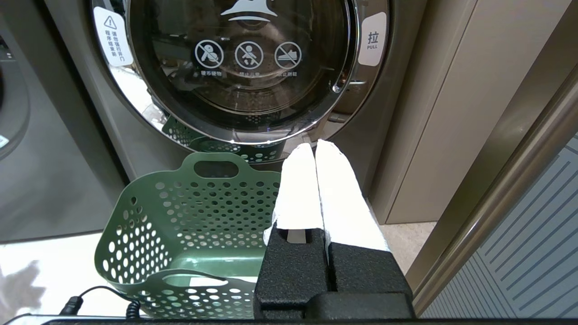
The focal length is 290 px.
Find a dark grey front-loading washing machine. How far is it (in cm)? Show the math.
Position in the image: (247, 78)
Edges: (92, 96), (397, 96)
Size in the image = 397 − 92 = 305 px
True size ≈ 65.7 cm
Depth = focal length × true size / size in the image = 290 × 65.7 / 305 = 62.5 cm
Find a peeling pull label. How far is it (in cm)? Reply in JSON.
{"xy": [109, 20], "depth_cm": 48.9}
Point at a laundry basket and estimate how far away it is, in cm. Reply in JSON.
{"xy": [179, 254], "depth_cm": 81.4}
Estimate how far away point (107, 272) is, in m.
0.525
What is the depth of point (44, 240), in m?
0.865
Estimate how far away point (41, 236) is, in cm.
85.7
